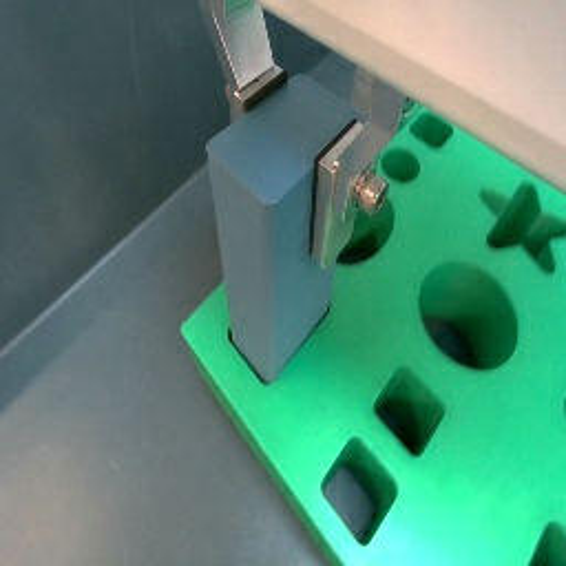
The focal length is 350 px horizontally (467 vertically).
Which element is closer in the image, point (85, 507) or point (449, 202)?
point (85, 507)

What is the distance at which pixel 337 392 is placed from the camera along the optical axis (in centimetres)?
17.3

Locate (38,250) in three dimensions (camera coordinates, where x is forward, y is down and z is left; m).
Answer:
(0.240, -0.017, 0.167)

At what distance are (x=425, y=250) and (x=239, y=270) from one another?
0.412 feet

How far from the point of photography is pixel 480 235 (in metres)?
0.21

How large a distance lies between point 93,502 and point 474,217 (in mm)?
266

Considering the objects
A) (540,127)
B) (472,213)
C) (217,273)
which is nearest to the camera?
(540,127)

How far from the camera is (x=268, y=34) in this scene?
0.32 m

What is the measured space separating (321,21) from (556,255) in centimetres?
20.0

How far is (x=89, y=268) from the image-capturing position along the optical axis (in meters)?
0.27

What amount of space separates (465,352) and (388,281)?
0.259ft

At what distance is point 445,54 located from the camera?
0.07 meters

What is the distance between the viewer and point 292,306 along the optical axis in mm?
151

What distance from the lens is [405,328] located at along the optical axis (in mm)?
186

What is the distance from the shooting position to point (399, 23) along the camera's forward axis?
69 millimetres

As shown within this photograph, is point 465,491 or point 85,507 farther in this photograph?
point 85,507

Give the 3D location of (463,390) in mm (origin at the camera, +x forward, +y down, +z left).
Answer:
(171, 40, -93)

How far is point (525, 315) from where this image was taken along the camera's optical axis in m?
0.19

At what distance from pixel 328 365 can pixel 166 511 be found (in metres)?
0.11

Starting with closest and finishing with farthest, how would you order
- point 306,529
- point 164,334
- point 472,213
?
point 306,529 < point 472,213 < point 164,334

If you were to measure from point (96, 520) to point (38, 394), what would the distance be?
0.263 feet

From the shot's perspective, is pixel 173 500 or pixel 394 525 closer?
pixel 394 525

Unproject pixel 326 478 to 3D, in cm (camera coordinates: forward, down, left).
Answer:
(16.6, 7.1, -2.4)
